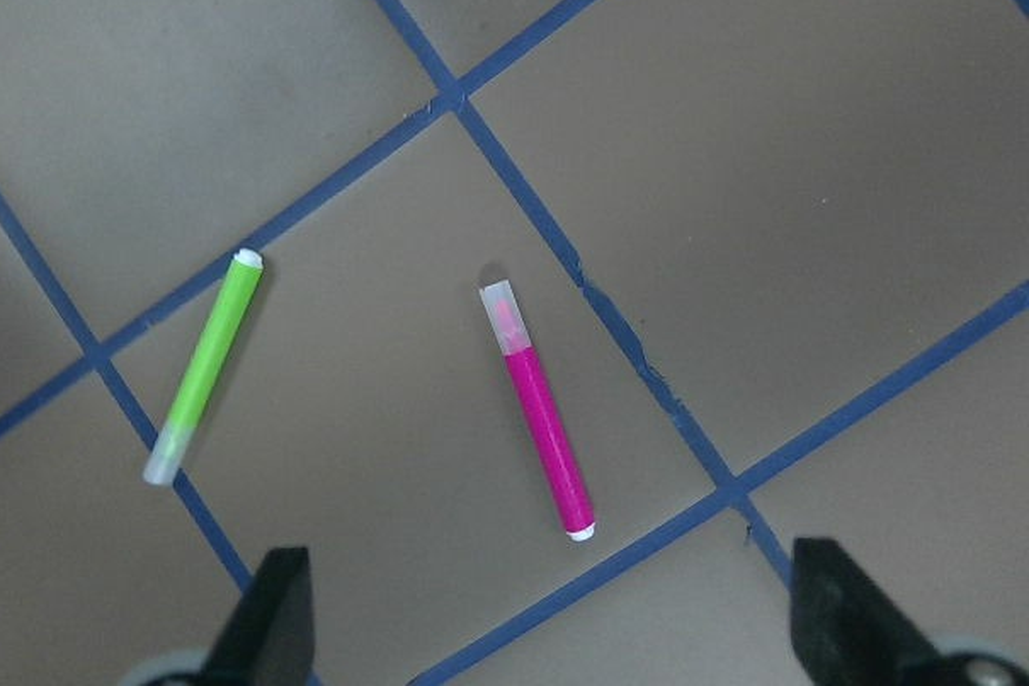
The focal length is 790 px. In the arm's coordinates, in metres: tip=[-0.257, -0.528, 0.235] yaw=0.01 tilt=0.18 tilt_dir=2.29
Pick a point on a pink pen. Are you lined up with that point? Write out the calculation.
Pink pen: at (528, 375)
Going straight down, the gripper lands at: (571, 406)
Error right in the image ~ -0.021 m
Error up in the image ~ 0.017 m
Image right, in the arm's axes = (cos(yaw), sin(yaw)) = (cos(0.01), sin(0.01)) = (1.000, 0.010)
Image up, in the arm's axes = (-sin(yaw), cos(yaw)) = (-0.010, 1.000)
Move = error right * image right + error up * image up = -0.021 * (1.000, 0.010) + 0.017 * (-0.010, 1.000) = (-0.021, 0.017) m
Target = tip + move = (-0.257, -0.528) + (-0.021, 0.017) = (-0.278, -0.511) m
Length of the move = sqrt((-0.021)**2 + 0.017**2) = 0.027 m
Lined up (within 0.02 m)? 0.027 >= 0.02, so no
